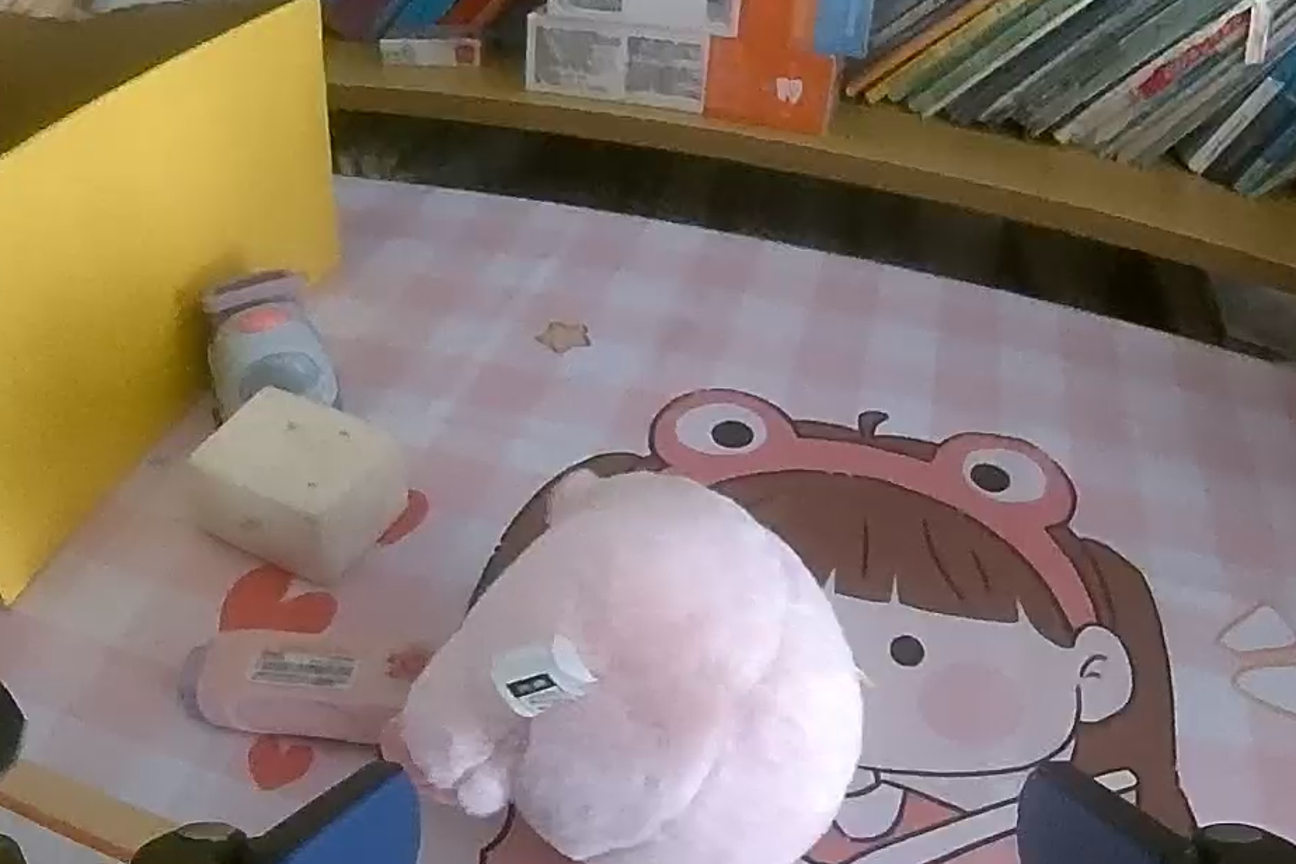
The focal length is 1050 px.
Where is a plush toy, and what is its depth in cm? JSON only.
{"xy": [664, 687], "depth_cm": 16.5}
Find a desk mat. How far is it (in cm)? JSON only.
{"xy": [1239, 491], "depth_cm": 34.8}
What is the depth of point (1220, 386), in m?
0.401
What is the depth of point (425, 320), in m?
0.382
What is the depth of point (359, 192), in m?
0.461
